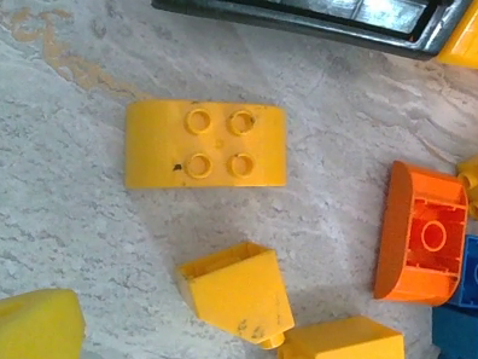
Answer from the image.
Input: Check whether the yellow brick at column 181, row 143 measures more than 2in from side to side.
Output: No.
Input: Check whether the yellow cube at column 233, row 288 measures more than 2in from side to side.
Output: No.
Input: From end to end, how long is the yellow brick at column 181, row 143?
Output: 2.4in.
Input: How far back from the lens is the yellow cube at column 233, row 288?
Output: 6.3in.
Input: Please give distance of the yellow brick at column 181, row 143 from the yellow cube at column 233, row 288.
Output: 2.1in.
